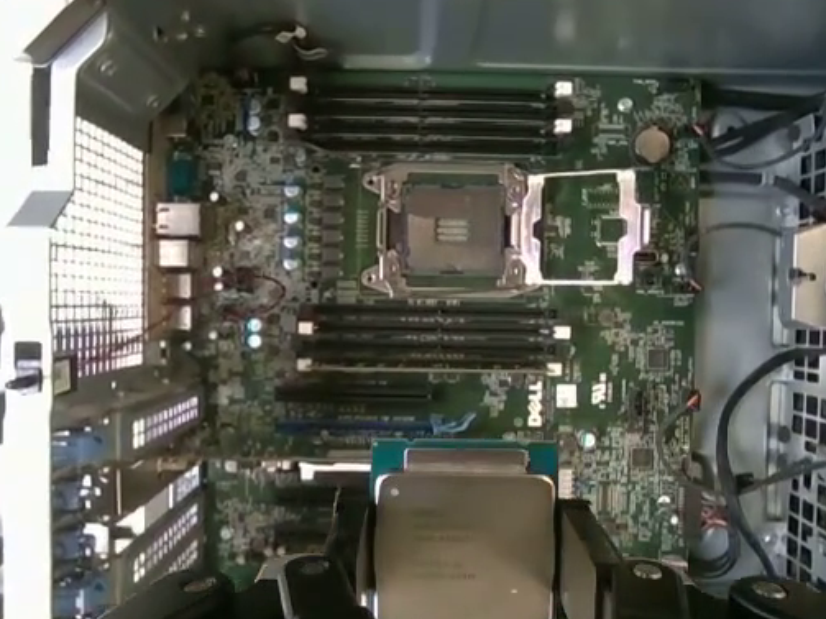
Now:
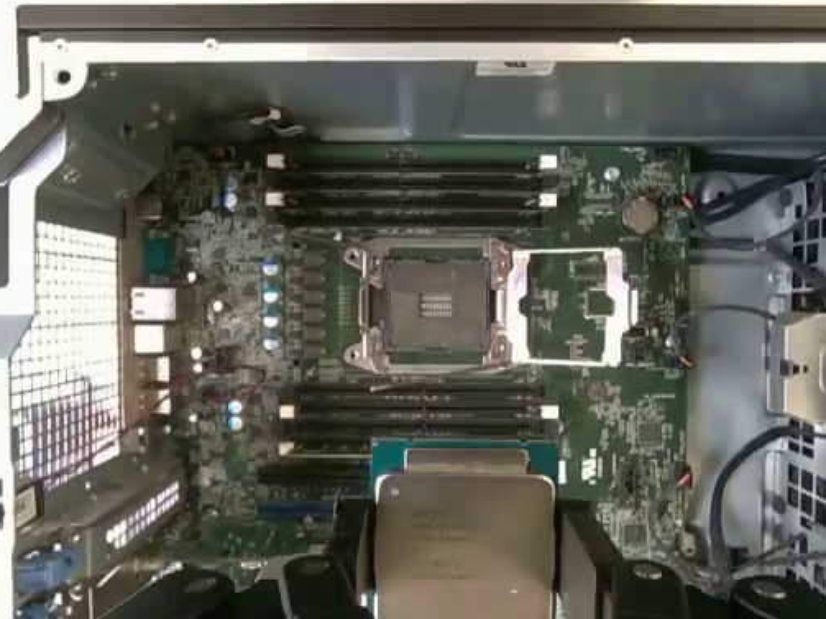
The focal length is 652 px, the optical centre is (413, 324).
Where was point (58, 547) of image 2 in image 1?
[88, 429]
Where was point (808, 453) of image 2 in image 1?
[813, 379]
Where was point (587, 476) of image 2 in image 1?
[596, 401]
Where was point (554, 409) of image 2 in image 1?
[566, 330]
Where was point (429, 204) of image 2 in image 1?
[446, 130]
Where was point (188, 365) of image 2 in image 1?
[208, 285]
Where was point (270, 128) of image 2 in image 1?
[294, 50]
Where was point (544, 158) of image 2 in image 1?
[560, 85]
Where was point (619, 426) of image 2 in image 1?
[629, 351]
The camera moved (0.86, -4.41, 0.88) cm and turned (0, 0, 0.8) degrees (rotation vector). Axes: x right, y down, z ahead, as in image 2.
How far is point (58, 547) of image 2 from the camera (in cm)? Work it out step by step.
Same point in image 1: (88, 429)
Lens distortion: small
Corrected for the turn = (88, 429) rotated by (0, 0, -0.8) degrees = (89, 434)
Disparity in y = 434 - 547 = -113 px
Pixels from centre = 434 - 324 = 110 px
Depth = (focal length × move down - pixels from centre × move ahead) / disparity = (652 × (-4.41) - 110 × 0.88) / (-113) = (-2875.32 - 96.8) / (-113) = -2972.12 / (-113) = 26.3 cm
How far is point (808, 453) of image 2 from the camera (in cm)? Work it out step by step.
Same point in image 1: (813, 379)
Lens distortion: small
Corrected for the turn = (813, 379) rotated by (0, 0, -0.8) degrees = (814, 373)
Disparity in y = 373 - 453 = -80 px
Pixels from centre = 373 - 324 = 49 px
Depth = (focal length × move down - pixels from centre × move ahead) / disparity = (652 × (-4.41) - 49 × 0.88) / (-80) = (-2875.32 - 43.12) / (-80) = -2918.44 / (-80) = 36.5 cm
